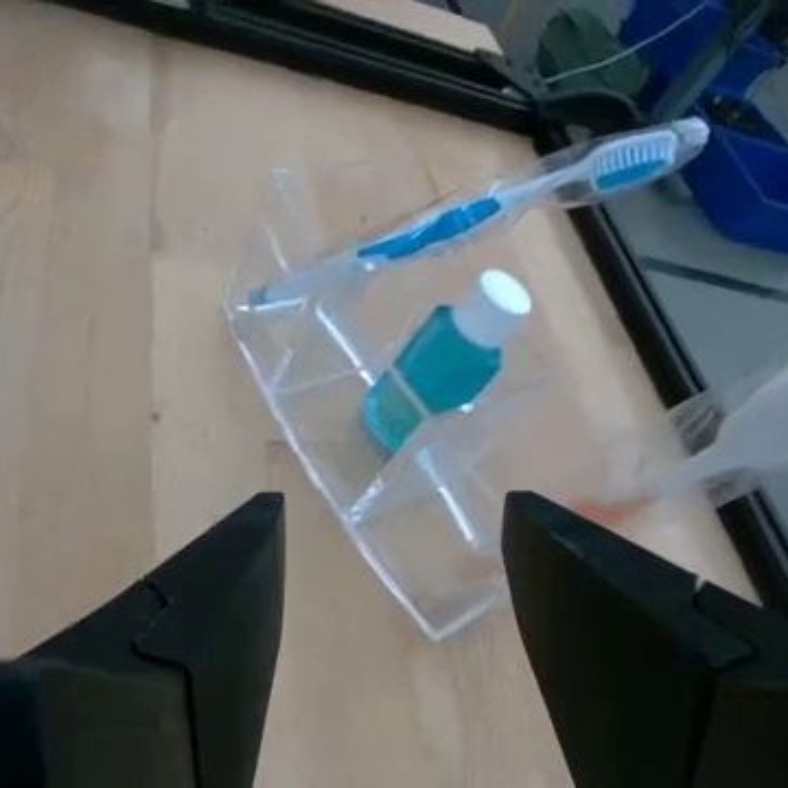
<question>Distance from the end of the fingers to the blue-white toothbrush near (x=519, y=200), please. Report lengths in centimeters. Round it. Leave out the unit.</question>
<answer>20</answer>
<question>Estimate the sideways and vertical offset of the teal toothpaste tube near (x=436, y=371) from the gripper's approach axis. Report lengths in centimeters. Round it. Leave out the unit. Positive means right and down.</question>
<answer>(3, 3)</answer>
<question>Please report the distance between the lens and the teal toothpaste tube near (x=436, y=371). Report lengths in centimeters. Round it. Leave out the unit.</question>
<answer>28</answer>
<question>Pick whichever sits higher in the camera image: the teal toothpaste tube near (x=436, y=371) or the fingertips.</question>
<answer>the teal toothpaste tube near (x=436, y=371)</answer>
